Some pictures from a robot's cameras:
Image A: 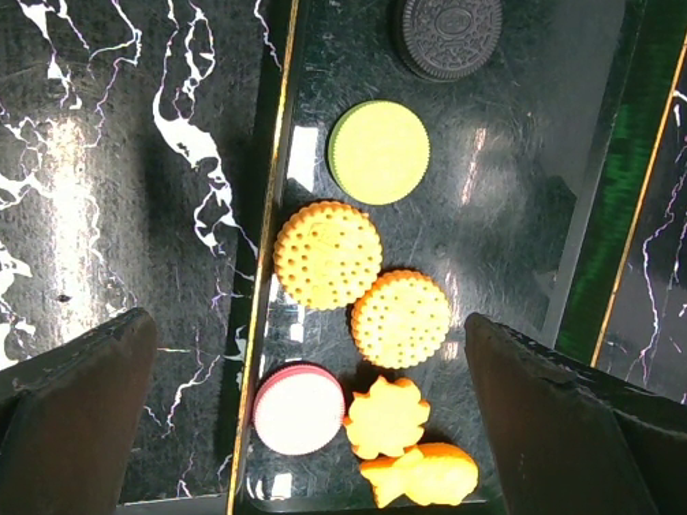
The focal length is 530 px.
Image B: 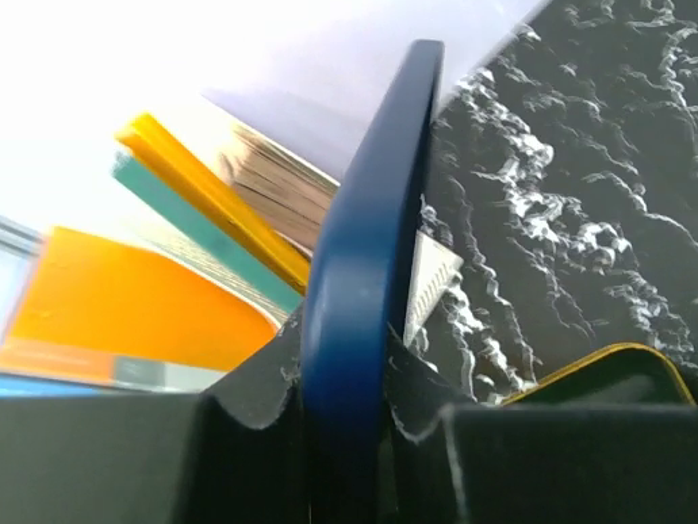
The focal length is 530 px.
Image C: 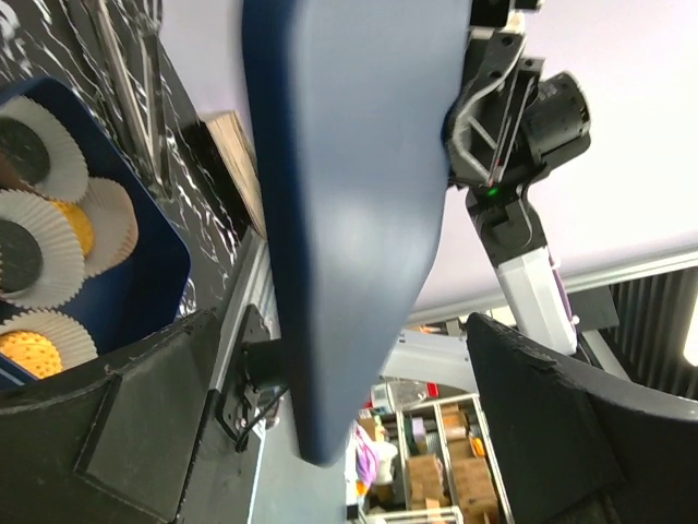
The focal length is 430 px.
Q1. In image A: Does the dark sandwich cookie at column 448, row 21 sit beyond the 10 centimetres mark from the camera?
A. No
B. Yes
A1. B

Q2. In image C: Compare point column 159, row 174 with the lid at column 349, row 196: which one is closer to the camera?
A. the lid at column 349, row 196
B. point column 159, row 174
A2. A

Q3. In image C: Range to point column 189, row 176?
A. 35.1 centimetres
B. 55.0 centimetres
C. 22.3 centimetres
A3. B

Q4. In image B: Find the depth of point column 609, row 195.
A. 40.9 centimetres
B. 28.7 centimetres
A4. A

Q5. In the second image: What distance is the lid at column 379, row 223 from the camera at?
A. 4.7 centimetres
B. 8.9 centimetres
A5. B

